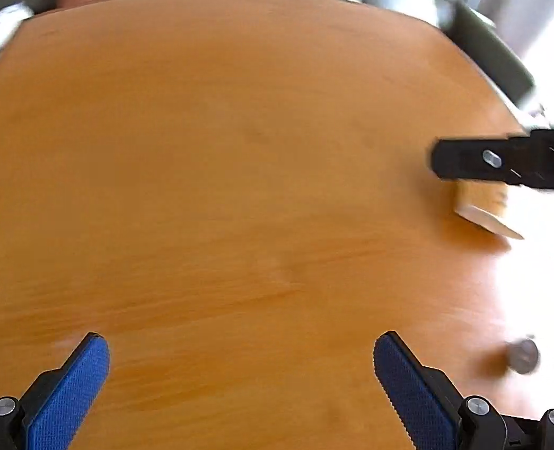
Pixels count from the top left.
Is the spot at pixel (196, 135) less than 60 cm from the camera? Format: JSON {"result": true}
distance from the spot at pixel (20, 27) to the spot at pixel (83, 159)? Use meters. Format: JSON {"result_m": 0.349}
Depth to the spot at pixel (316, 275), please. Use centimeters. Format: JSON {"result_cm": 21.5}
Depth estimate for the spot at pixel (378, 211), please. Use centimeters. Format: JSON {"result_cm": 25.5}
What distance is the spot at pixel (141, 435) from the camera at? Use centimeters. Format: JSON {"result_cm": 14.1}
